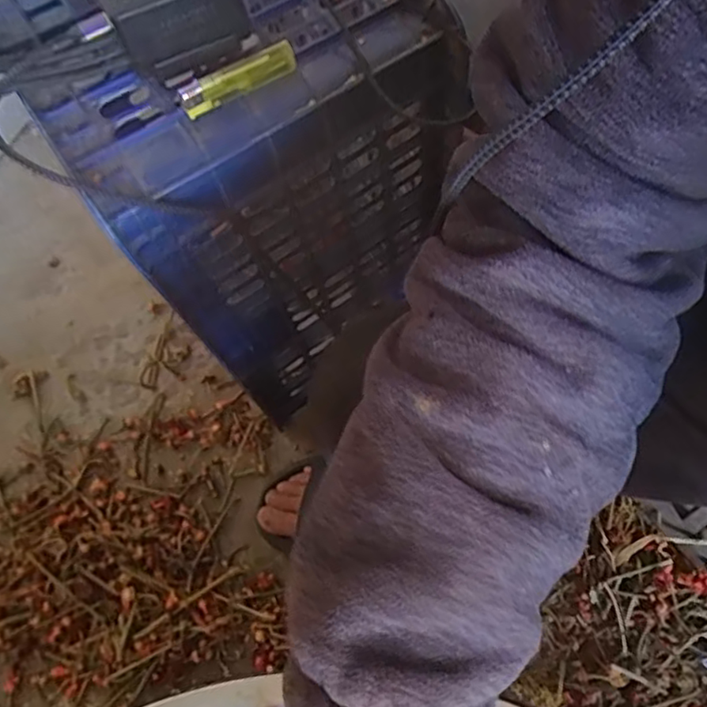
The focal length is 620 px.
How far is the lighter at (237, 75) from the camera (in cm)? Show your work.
Endpoints: (181, 106), (293, 52)
Physical span: about 7.8 cm
Span in pixels = sqrt((293 - 181)^2 + (106 - 52)^2) = 124 px
Depth = focal length * physical span / span in pixels = 620 * 7.8 / 124 = 39.0 cm
